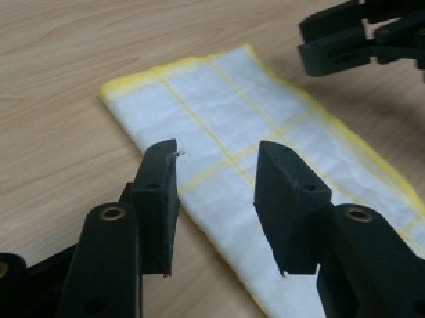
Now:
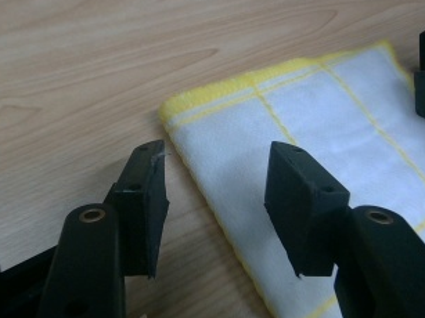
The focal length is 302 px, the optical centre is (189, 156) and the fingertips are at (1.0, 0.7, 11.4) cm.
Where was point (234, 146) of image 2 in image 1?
[146, 106]
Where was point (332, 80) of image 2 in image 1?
[211, 68]
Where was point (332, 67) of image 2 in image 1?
[212, 60]
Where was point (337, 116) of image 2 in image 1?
[212, 88]
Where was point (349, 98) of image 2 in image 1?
[221, 77]
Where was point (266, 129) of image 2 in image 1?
[166, 97]
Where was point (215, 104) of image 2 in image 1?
[133, 85]
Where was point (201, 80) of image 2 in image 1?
[125, 73]
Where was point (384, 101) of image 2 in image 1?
[243, 77]
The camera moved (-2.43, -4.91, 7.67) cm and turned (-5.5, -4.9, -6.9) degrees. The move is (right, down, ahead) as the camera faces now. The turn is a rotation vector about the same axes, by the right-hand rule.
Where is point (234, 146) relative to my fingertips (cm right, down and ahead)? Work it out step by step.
In image 1: (146, 106)
Lens distortion: small
Corrected for the turn = (146, 106) rotated by (5.5, 4.9, 6.9) degrees = (180, 73)
Disparity in y = 73 − 146 = -73 px
Pixels from centre = 73 − 156 = -83 px
Depth = (focal length × move down − pixels from centre × move ahead) ÷ disparity = (302 × (-4.91) − (-83) × 7.67) ÷ (-73) = (-1482.82 − (-636.61)) ÷ (-73) = -846.21 ÷ (-73) = 11.6 cm
Right of the camera = (x − centre x) × depth ÷ focal length = (234 − 189) × 11.6 ÷ 302 = 1.7 cm
Down from the camera = (y − centre y) × depth ÷ focal length = (146 − 156) × 11.6 ÷ 302 = -0.4 cm
From the fingertips = (right, down, depth) − fingertips = (1.7, -0.4, 11.6) − (1.0, 0.7, 11.4) = (0.7, -1.1, 0.2) cm
Between the fingers? maybe
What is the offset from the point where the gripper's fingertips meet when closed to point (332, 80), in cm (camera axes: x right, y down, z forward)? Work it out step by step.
In image 1: (211, 68)
Lens distortion: small
Corrected for the turn = (211, 68) rotated by (5.5, 4.9, 6.9) degrees = (251, 39)
Disparity in x = 251 − 332 = -81 px
Pixels from centre = 251 − 189 = 62 px
Depth = (focal length × move right − pixels from centre × move ahead) ÷ disparity = (302 × (-2.43) − 62 × 7.67) ÷ (-81) = (-733.86 − 475.54) ÷ (-81) = -1209.4 ÷ (-81) = 14.9 cm
Right of the camera = (x − centre x) × depth ÷ focal length = (332 − 189) × 14.9 ÷ 302 = 7.1 cm
Down from the camera = (y − centre y) × depth ÷ focal length = (80 − 156) × 14.9 ÷ 302 = -3.7 cm
From the fingertips = (right, down, depth) − fingertips = (7.1, -3.7, 14.9) − (1.0, 0.7, 11.4) = (6.1, -4.4, 3.5) cm
Between the fingers? no
